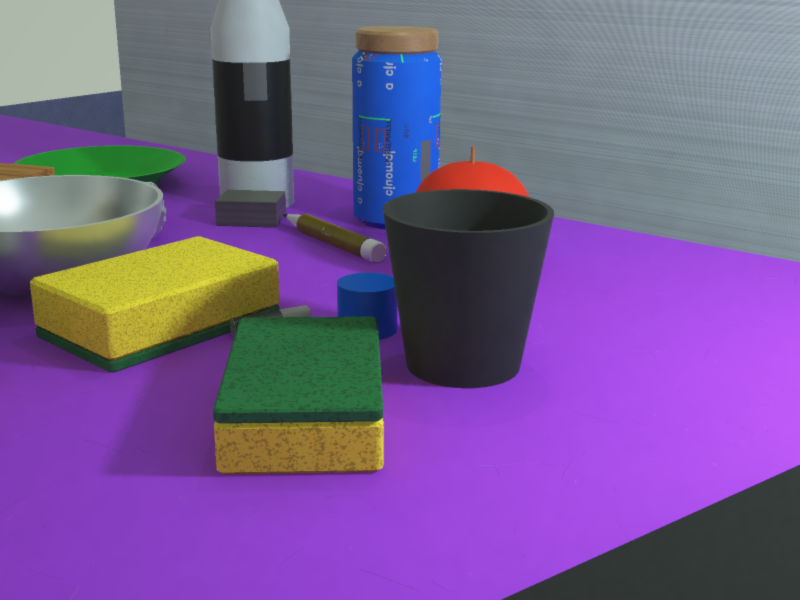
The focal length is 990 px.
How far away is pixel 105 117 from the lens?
5081 mm

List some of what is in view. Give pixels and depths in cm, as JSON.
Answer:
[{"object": "marker", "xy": [339, 237], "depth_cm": 68.1}, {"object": "bowl", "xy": [68, 210], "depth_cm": 66.7}]

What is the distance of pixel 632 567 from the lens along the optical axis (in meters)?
0.32

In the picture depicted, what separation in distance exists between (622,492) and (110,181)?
42.1 cm

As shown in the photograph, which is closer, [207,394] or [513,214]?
[207,394]

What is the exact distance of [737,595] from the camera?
30.8 centimetres

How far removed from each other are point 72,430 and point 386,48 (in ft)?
1.22

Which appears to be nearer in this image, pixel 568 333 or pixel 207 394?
pixel 207 394

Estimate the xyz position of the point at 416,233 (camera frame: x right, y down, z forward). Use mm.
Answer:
(7, -30, 448)

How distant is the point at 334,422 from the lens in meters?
0.39

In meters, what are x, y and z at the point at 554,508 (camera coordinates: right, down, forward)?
(0.058, 0.079, 0.376)

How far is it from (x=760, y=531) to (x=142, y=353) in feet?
1.00

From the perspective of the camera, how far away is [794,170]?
89.0 cm

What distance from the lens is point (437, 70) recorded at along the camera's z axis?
27.97 inches

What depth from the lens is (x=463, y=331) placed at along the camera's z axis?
1.516 ft

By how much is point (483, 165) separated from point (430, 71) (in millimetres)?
123

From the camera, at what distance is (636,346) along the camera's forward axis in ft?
1.73

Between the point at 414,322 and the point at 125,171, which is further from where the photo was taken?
the point at 125,171
